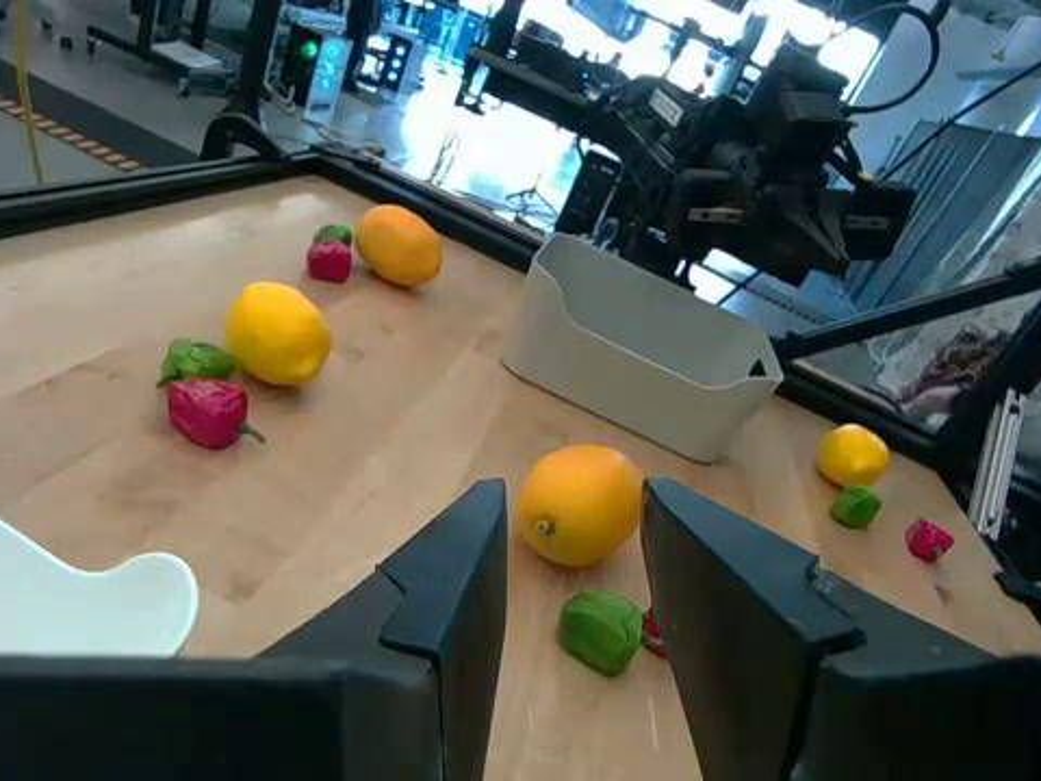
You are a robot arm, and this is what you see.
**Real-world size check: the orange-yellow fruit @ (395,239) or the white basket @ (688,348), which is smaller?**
orange-yellow fruit

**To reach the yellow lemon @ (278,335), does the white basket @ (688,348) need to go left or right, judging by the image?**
left

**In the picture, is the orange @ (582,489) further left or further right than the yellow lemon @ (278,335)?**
right

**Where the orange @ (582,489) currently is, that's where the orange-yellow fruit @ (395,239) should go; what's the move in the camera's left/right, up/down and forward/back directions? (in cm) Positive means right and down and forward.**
(+12.0, +16.3, -21.3)

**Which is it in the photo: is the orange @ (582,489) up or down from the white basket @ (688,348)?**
down

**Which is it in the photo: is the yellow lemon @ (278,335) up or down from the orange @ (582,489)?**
up

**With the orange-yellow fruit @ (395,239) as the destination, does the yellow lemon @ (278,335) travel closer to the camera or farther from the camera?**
farther

